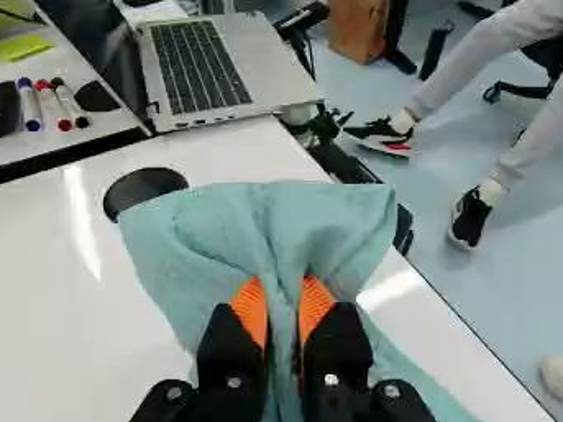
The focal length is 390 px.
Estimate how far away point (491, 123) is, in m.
1.814
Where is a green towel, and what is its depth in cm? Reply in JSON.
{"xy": [196, 242], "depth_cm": 17.0}
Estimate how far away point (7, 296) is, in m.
0.338
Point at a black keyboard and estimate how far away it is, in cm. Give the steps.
Position in the image: (201, 77)
Endpoints: (163, 74), (228, 58)
Apparent size = √((228 - 163)² + (74 - 58)²) = 67 px
True size ≈ 9.9 cm
Distance from the camera = focal length × true size / apparent size = 390 × 9.9 / 67 = 57.6 cm
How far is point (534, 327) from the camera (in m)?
1.135
